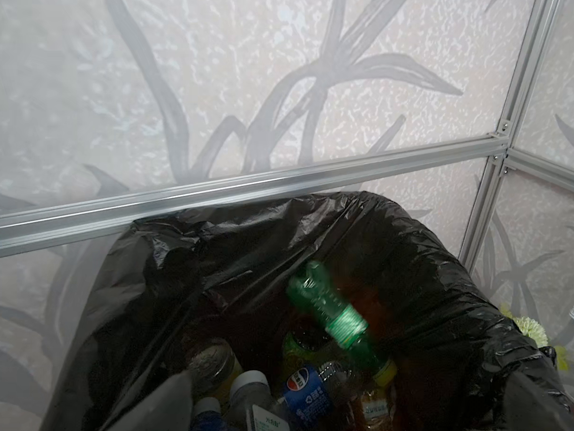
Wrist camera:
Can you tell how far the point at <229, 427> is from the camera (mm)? 322 mm
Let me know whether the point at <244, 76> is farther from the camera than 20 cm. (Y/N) Y
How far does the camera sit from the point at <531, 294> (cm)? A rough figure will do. 62 cm
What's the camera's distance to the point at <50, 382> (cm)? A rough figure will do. 47 cm
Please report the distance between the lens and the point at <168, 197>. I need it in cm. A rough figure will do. 39 cm
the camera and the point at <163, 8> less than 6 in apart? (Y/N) N
